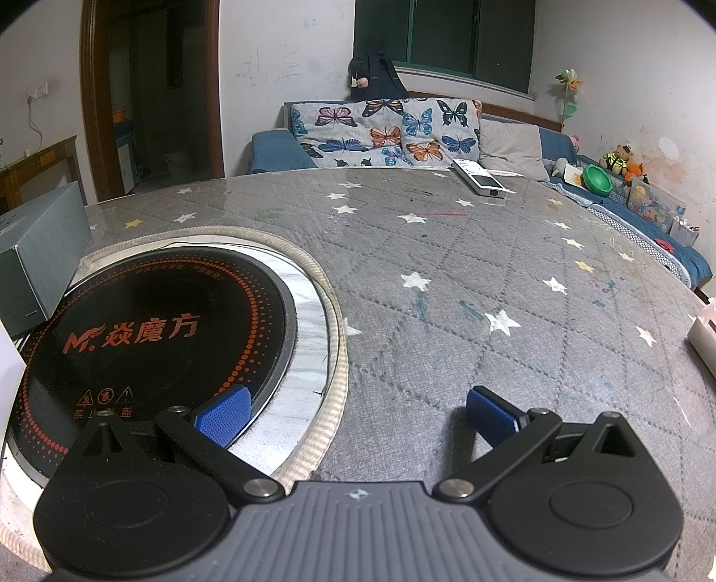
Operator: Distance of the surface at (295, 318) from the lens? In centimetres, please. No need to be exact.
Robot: 21 centimetres
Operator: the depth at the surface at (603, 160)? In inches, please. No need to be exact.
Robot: 76 inches
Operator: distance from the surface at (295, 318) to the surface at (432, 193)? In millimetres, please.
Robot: 287 millimetres
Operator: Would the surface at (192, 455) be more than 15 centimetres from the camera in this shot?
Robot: No
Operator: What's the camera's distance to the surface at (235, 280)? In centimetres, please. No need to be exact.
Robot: 24 centimetres
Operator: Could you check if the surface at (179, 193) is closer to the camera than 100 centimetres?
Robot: Yes
